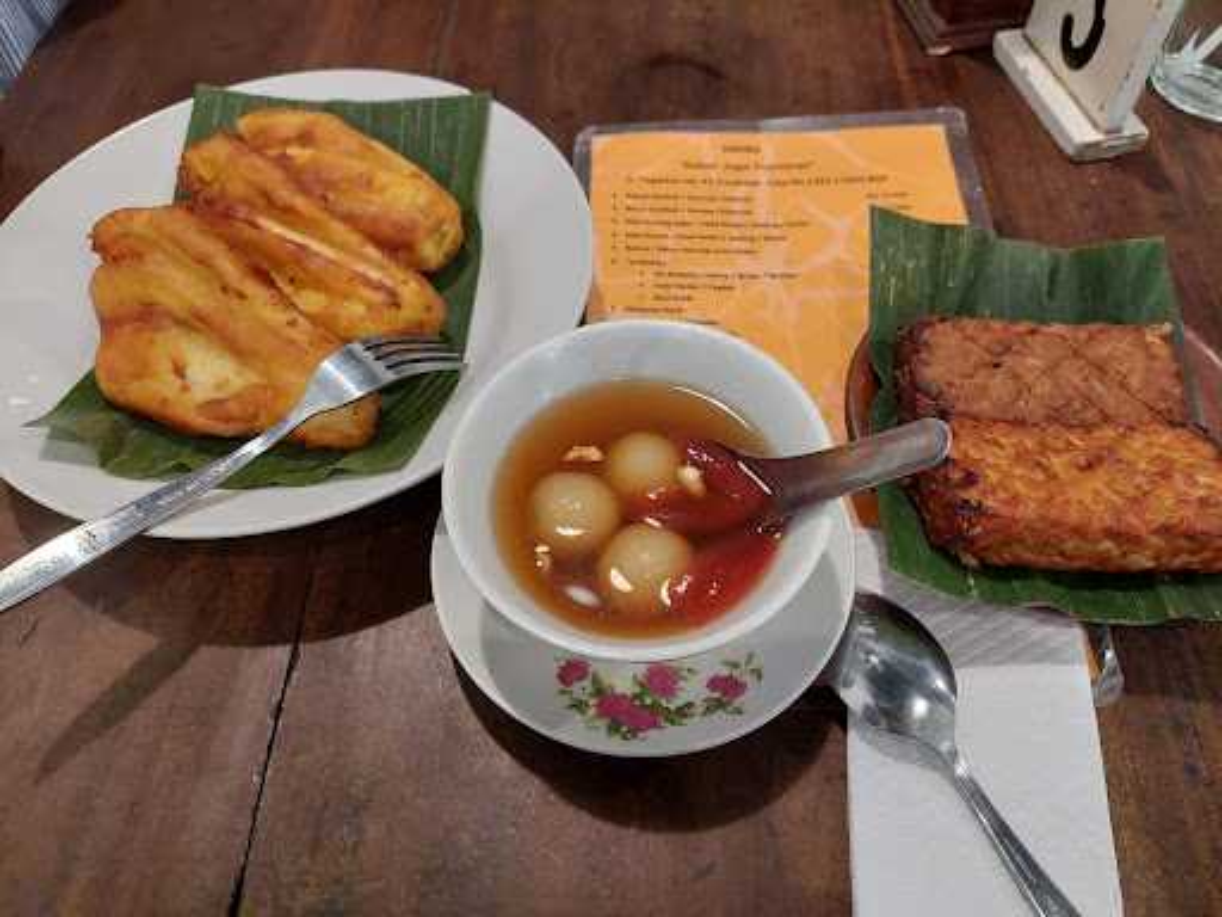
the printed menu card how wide 149 mm
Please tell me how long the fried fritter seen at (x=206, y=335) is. 115 mm
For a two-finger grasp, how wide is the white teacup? 114 mm
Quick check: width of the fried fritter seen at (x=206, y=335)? 62 mm
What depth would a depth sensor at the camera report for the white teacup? 391 mm
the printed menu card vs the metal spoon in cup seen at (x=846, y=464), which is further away The printed menu card
